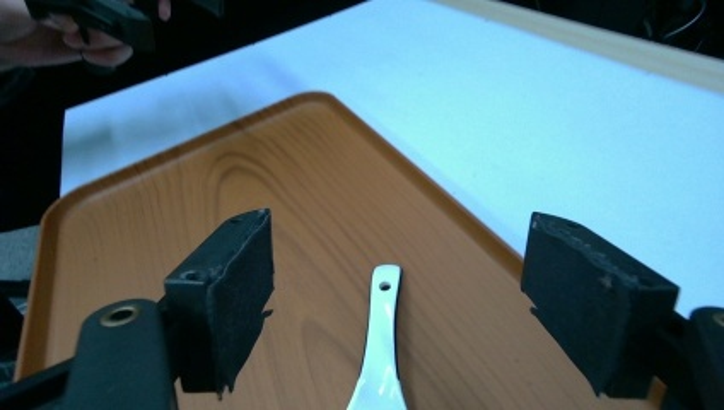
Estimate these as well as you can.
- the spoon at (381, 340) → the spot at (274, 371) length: 60 millimetres
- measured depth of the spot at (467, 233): 232 millimetres
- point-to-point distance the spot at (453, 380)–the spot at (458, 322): 30 millimetres
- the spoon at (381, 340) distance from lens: 183 millimetres
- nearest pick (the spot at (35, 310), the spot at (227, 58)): the spot at (35, 310)
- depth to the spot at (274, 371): 193 millimetres
